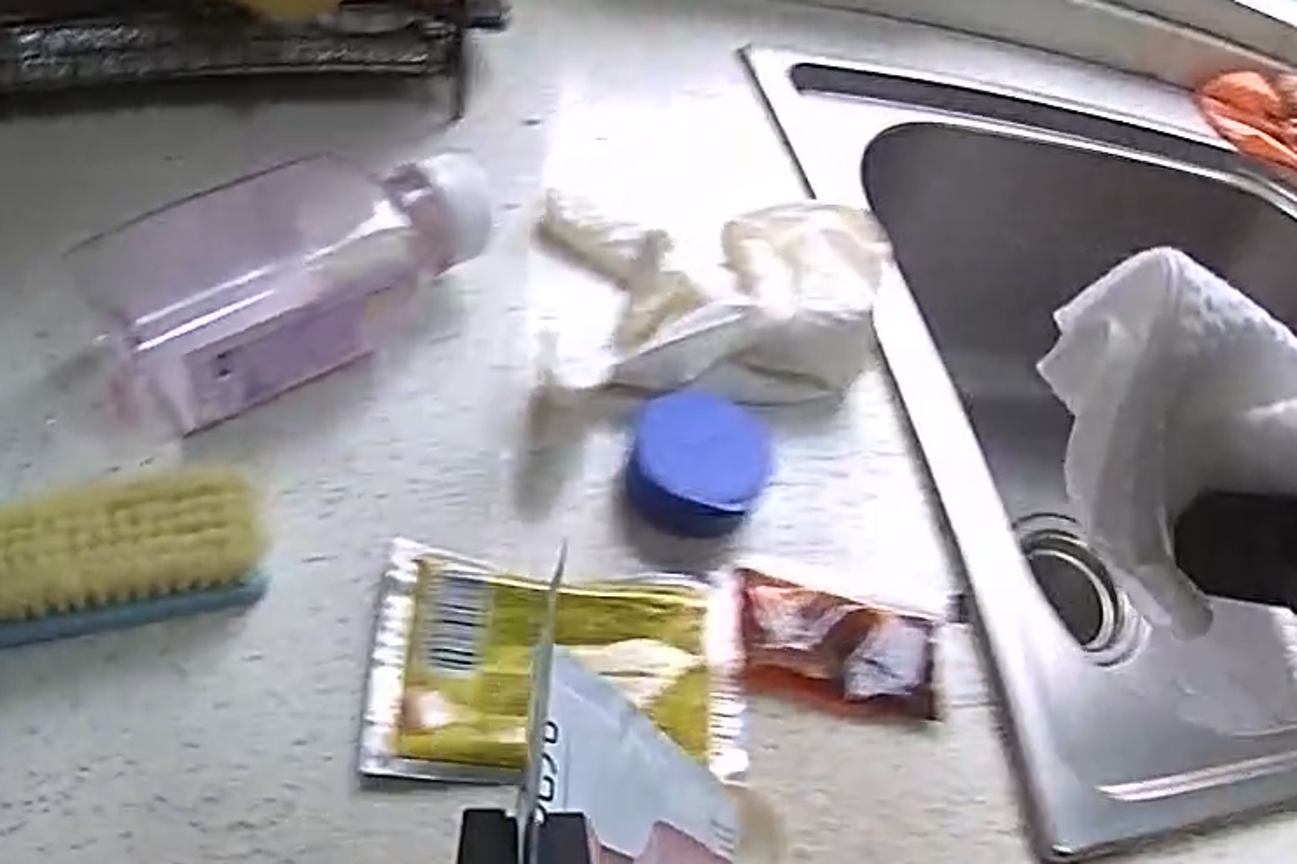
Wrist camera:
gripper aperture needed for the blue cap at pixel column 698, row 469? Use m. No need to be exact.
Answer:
0.04 m
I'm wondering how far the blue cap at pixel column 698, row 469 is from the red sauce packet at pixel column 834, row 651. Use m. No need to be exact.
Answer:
0.07 m
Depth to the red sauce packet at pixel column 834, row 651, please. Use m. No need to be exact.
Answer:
0.32 m
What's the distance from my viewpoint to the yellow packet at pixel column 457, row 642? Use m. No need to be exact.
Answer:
0.30 m
